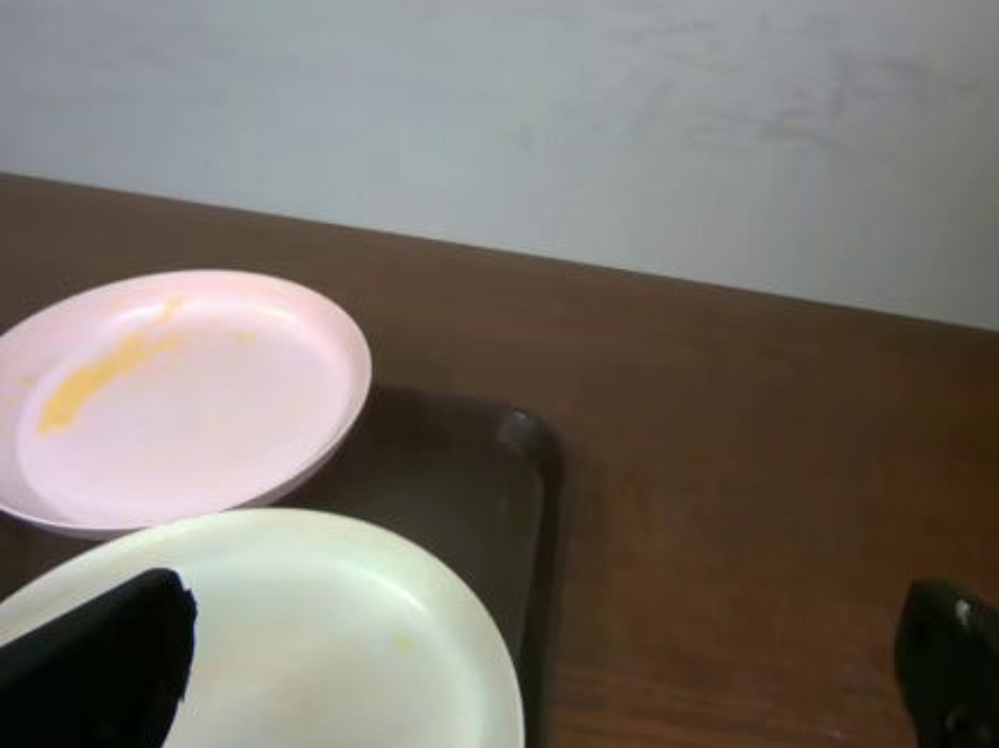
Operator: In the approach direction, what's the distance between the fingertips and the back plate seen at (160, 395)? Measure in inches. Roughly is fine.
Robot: Approximately 10 in.
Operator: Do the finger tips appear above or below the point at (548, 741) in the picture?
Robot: Above.
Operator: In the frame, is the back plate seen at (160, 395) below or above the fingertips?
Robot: Above.
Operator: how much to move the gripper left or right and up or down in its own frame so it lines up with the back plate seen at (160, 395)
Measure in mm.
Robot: Left 197 mm; down 112 mm.
